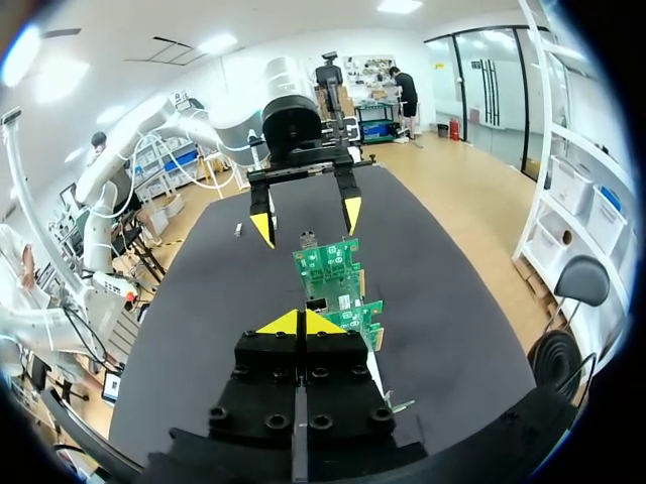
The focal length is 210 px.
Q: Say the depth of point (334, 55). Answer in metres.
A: 1.72 m
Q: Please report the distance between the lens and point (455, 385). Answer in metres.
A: 0.16 m
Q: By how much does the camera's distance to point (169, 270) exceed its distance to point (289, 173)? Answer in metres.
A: 0.22 m
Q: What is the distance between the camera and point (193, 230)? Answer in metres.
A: 0.64 m
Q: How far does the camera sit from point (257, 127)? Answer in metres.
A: 0.35 m
